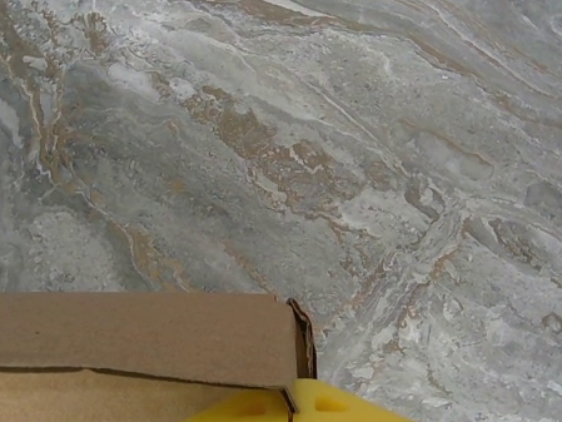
**Give the depth of pixel (x=16, y=143) relative to the camera. (in mm) Just the number.**
294

**depth from camera for pixel (x=401, y=144)
(in mm) Just the number.**
310

**Work out how far pixel (x=336, y=248) is from the camera's viewpoint. (in mm) Just the number.**
288

**Work out how far pixel (x=419, y=391) is from the camera's viewpoint. (in mm) Just the number.**
268

**Please estimate how far pixel (x=500, y=397) lies from pixel (x=483, y=353). (in mm) Just the number.**
25

